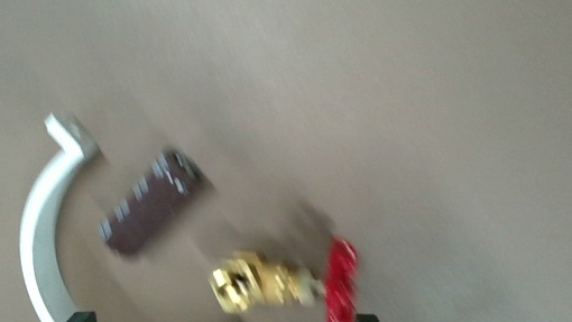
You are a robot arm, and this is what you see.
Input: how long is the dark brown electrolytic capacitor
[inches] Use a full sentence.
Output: At full length, the dark brown electrolytic capacitor measures close to 2.6 in.
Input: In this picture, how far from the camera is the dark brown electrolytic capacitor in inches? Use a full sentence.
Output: The photo places the dark brown electrolytic capacitor at a depth of 9.4 in.
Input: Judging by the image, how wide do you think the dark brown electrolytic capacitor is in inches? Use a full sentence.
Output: To grasp the dark brown electrolytic capacitor, the gripper must open about 1.1 in.
